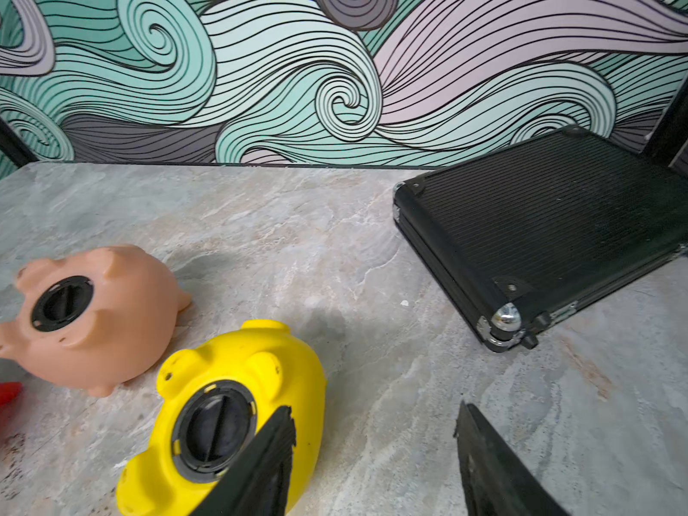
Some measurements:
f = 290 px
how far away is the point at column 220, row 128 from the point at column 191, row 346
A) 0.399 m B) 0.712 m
A
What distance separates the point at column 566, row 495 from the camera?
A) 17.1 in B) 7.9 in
B
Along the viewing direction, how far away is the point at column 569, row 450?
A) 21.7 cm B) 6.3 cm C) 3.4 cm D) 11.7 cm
A
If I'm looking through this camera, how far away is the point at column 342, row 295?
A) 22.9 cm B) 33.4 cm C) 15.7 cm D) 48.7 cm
B
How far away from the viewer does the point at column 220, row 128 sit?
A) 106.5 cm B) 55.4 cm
B
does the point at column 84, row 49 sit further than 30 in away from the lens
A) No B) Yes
A
